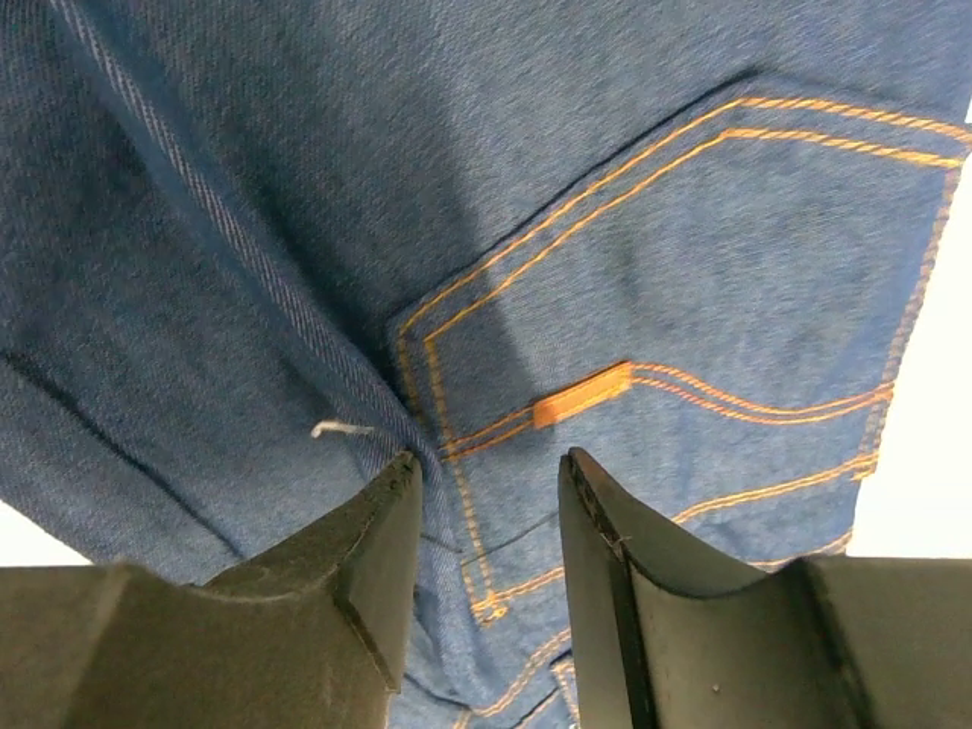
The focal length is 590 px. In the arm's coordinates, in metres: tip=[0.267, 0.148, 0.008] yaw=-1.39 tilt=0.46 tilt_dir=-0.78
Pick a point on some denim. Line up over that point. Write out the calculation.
Denim: at (400, 219)
Going straight down, the gripper lands at: (467, 436)
Error right in the picture ~ -0.014 m
Error up in the picture ~ 0.064 m
Picture right, in the arm's axes = (cos(yaw), sin(yaw)) = (cos(-1.39), sin(-1.39)) = (0.180, -0.984)
Picture up, in the arm's axes = (-sin(yaw), cos(yaw)) = (0.984, 0.180)
Move = error right * picture right + error up * picture up = -0.014 * (0.180, -0.984) + 0.064 * (0.984, 0.180) = (0.060, 0.025) m
Goal = tip + move = (0.267, 0.148) + (0.060, 0.025) = (0.327, 0.173) m
Distance to move = sqrt(0.060**2 + 0.025**2) = 0.065 m
Lined up before moving (within 0.02 m)? 0.065 >= 0.02, so no
